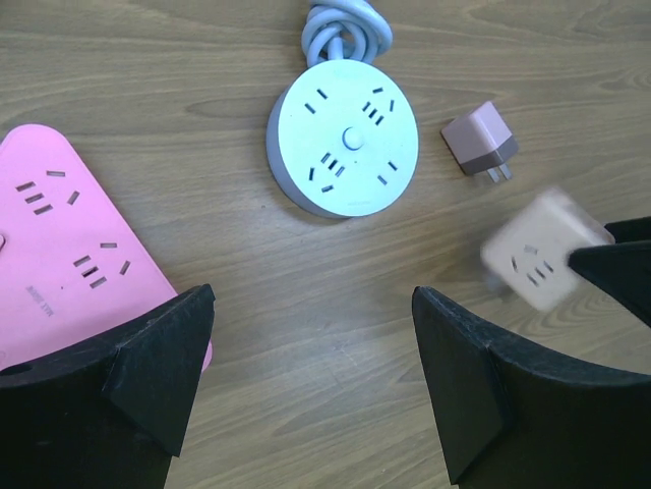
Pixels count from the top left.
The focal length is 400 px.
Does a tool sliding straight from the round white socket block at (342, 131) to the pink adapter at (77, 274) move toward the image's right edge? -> No
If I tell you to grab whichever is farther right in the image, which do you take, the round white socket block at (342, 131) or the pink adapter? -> The round white socket block
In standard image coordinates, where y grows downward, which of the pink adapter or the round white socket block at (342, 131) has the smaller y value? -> The round white socket block
